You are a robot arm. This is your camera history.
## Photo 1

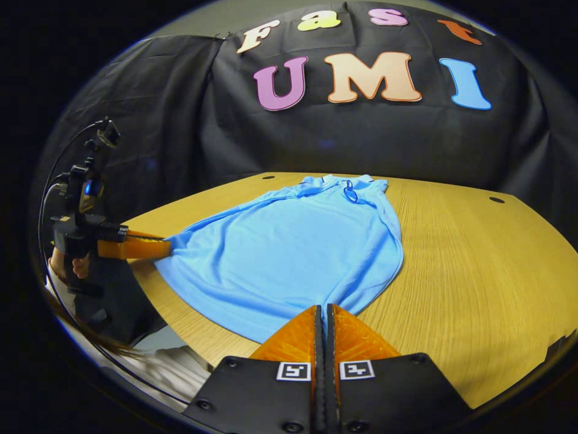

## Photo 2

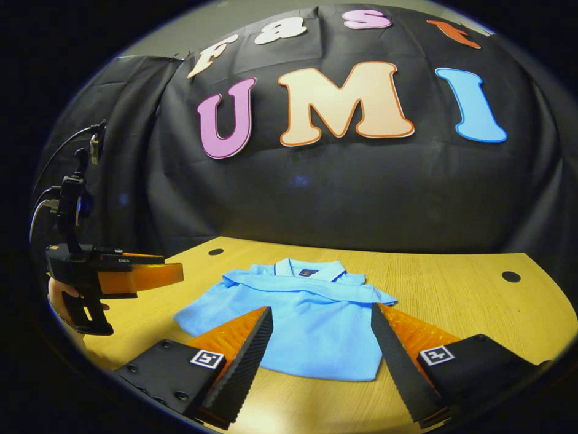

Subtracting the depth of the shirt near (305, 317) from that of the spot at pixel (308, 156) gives 23.4 centimeters.
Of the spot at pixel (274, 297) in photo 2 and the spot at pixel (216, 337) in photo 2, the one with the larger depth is the spot at pixel (274, 297) in photo 2.
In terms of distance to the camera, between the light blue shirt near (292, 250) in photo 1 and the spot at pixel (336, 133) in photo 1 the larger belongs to the spot at pixel (336, 133) in photo 1.
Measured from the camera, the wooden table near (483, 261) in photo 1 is 15.5 centimeters away.
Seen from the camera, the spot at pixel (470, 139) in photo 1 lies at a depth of 41.3 centimeters.
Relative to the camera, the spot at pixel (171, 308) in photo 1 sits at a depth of 17.2 centimeters.
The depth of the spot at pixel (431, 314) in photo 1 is 12.0 centimeters.
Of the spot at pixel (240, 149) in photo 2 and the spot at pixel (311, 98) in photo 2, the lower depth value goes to the spot at pixel (311, 98) in photo 2.
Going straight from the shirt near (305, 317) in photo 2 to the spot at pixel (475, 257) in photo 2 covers 47.1 centimeters.
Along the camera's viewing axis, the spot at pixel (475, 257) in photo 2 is 33.0 centimeters out.
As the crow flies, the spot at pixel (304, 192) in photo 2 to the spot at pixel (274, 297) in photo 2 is 32.8 centimeters.
